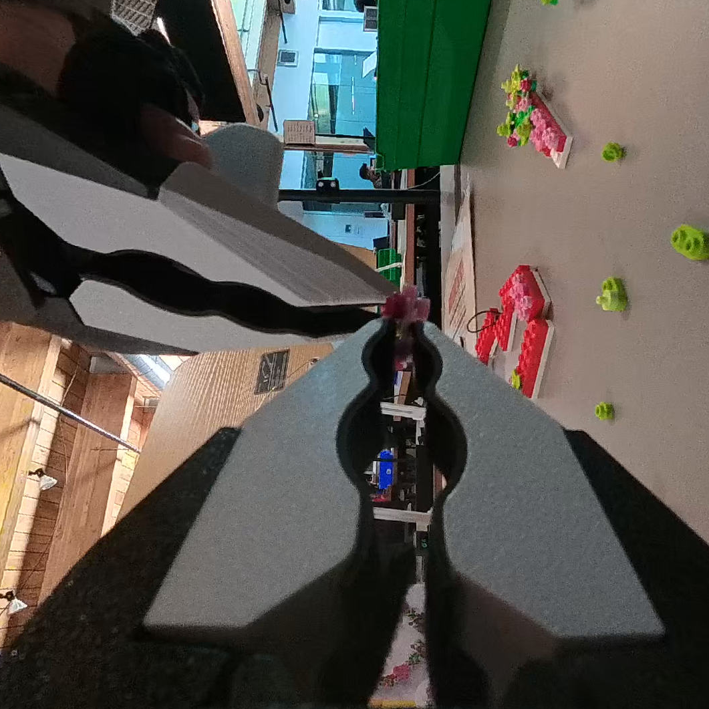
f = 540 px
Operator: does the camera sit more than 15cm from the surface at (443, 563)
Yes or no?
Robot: no
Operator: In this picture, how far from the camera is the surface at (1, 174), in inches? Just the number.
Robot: 5.7
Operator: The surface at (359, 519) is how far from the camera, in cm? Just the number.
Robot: 7.7
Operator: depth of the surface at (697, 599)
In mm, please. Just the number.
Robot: 63
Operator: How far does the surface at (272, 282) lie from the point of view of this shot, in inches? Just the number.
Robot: 5.7
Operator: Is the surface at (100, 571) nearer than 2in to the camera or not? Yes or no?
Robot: no
